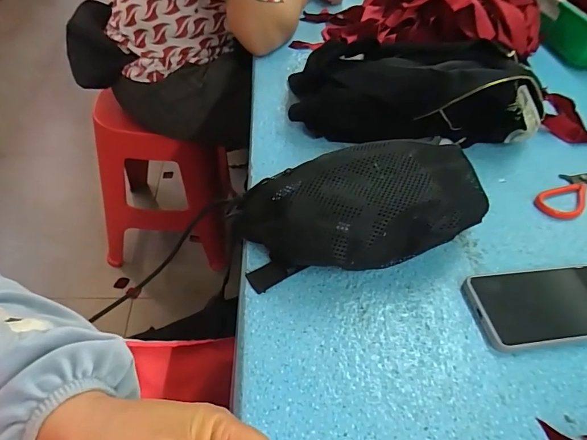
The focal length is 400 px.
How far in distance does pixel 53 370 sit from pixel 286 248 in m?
0.207

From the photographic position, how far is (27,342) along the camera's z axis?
0.773 ft

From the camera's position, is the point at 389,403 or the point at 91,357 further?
the point at 389,403

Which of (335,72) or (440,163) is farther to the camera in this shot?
(335,72)

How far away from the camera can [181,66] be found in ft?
2.478

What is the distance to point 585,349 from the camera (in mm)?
366

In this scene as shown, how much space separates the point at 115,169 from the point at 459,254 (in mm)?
787

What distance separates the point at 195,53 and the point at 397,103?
441 millimetres

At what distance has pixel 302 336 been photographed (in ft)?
1.144

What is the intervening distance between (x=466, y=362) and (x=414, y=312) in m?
0.059

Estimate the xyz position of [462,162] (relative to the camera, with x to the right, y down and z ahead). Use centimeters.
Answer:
(19.4, -6.6, 45.5)

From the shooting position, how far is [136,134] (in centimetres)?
86.5

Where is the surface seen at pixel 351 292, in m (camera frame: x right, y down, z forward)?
(0.056, 0.070, 0.383)

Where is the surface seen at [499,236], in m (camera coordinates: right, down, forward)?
(0.235, 0.018, 0.453)

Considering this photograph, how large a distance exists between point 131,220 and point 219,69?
0.470 metres

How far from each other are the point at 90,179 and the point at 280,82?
1.193m

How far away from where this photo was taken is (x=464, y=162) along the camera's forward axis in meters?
0.455

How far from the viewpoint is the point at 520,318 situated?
0.366m

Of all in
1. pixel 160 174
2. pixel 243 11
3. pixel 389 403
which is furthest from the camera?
pixel 160 174

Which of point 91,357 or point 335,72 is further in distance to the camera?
point 335,72

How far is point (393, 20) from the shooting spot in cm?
69.1

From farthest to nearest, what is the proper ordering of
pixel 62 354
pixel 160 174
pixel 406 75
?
1. pixel 160 174
2. pixel 406 75
3. pixel 62 354

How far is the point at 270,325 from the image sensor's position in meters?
0.353
